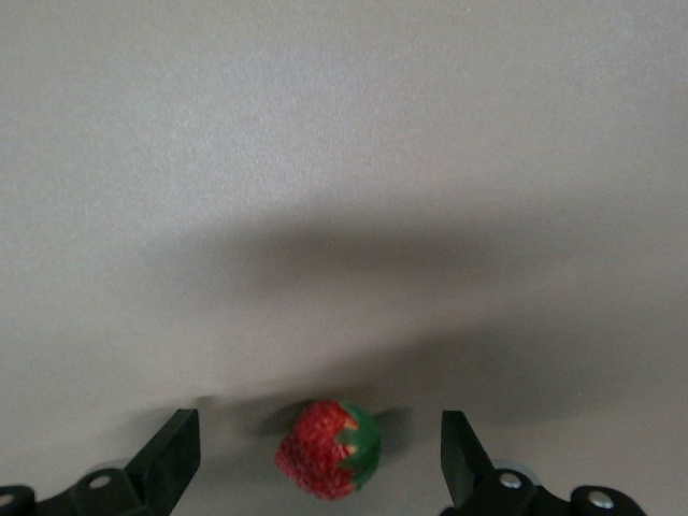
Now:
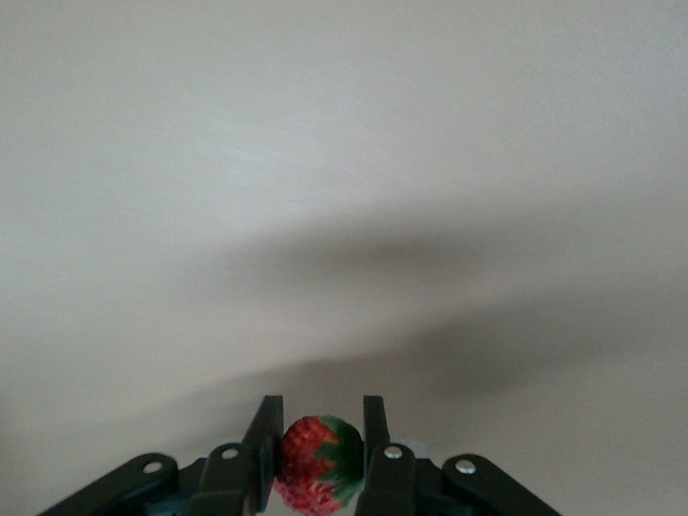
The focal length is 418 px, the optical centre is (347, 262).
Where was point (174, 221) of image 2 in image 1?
out of view
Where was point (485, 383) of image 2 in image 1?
[322, 364]
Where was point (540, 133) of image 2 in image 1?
[380, 19]
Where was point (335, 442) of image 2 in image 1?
moved
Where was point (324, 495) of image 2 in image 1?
moved
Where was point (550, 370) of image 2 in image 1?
[410, 346]
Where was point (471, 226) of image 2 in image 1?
[291, 148]
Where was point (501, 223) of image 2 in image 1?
[333, 144]
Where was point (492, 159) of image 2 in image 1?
[316, 54]
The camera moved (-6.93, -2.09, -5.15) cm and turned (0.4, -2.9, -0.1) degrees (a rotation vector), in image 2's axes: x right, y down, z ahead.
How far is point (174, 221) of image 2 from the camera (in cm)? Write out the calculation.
In image 1: out of view, so can't triangulate
Depth ≈ 19.4 cm
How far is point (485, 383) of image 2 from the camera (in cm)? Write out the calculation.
In image 1: (322, 364)
Lens distortion: small
Corrected for the turn = (322, 364) rotated by (-0.4, 2.9, 0.1) degrees = (343, 367)
Shift in x = 343 - 485 = -142 px
Pixels from centre = 343 - 347 = -4 px
Depth = (focal length · move right - pixels from centre · move ahead) / shift = (418 · (-6.93) - (-4) · (-5.15)) / (-142) = (-2896.74 - 20.6) / (-142) = -2917.34 / (-142) = 20.5 cm
